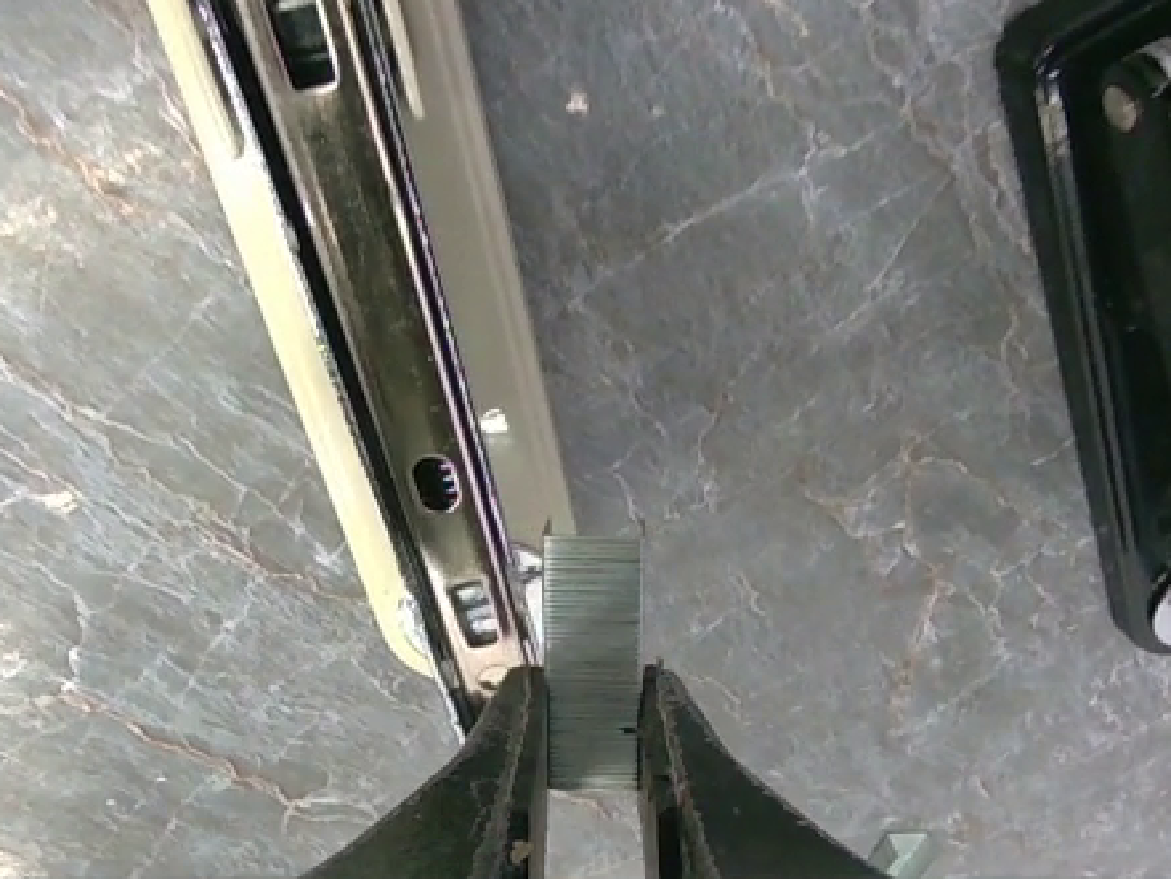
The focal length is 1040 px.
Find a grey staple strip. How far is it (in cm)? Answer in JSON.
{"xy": [593, 574], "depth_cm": 12.6}
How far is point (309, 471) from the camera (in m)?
0.162
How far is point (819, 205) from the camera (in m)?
0.151
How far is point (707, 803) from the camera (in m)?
0.095
